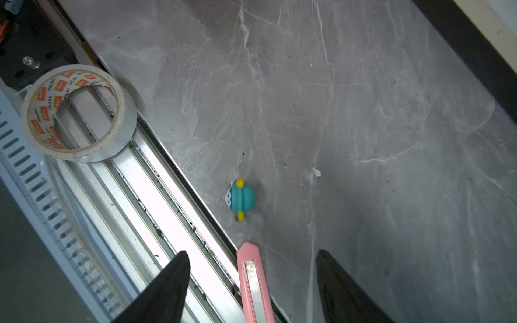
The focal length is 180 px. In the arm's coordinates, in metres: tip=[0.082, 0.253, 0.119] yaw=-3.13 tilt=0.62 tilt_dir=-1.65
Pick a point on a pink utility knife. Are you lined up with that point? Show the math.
Pink utility knife: pixel (252, 282)
Where the gripper would land if lowered vertically: (247, 222)
Offset right in the image ≈ 0.006 m
Offset up in the image ≈ -0.056 m
Image right, in the arm's axes = (cos(yaw), sin(yaw)) = (cos(-3.13), sin(-3.13)) = (-1.000, -0.012)
Image up, in the arm's axes = (-sin(yaw), cos(yaw)) = (0.012, -1.000)
Move = offset right * image right + offset up * image up = 0.006 * (-1.000, -0.012) + (-0.056) * (0.012, -1.000) = (-0.007, 0.056) m
Target = tip + move = (0.082, 0.253) + (-0.007, 0.056) = (0.075, 0.309) m
Length of the move = sqrt((-0.007)^2 + 0.056^2) = 0.056 m
Lined up (within 0.02 m)? 0.056 >= 0.02, so no
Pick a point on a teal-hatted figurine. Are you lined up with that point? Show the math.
Teal-hatted figurine: pixel (241, 199)
Where the gripper would land if lowered vertically: (247, 222)
Offset right in the image ≈ -0.007 m
Offset up in the image ≈ 0.026 m
Image right, in the arm's axes = (cos(yaw), sin(yaw)) = (cos(-3.13), sin(-3.13)) = (-1.000, -0.012)
Image up, in the arm's axes = (-sin(yaw), cos(yaw)) = (0.012, -1.000)
Move = offset right * image right + offset up * image up = -0.007 * (-1.000, -0.012) + 0.026 * (0.012, -1.000) = (0.007, -0.026) m
Target = tip + move = (0.082, 0.253) + (0.007, -0.026) = (0.089, 0.227) m
Length of the move = sqrt(0.007^2 + (-0.026)^2) = 0.027 m
Lined up (within 0.02 m)? 0.027 >= 0.02, so no
